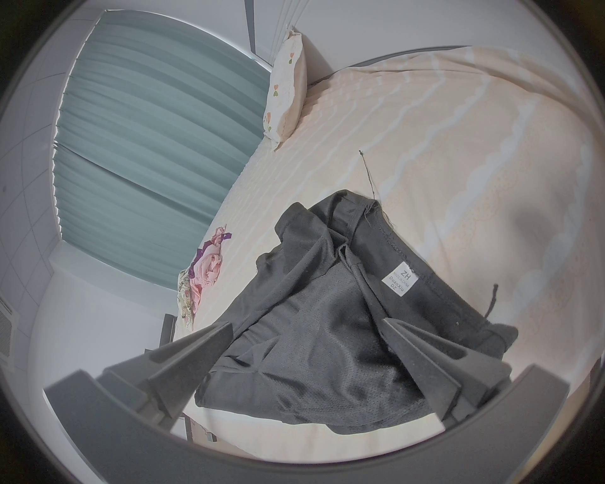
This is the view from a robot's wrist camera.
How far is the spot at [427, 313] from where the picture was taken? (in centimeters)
8.4

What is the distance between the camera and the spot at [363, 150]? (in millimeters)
206

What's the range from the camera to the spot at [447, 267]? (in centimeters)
9.0

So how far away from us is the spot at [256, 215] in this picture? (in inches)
17.2

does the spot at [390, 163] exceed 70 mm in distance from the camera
Yes.

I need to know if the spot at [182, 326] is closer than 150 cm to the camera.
Yes.

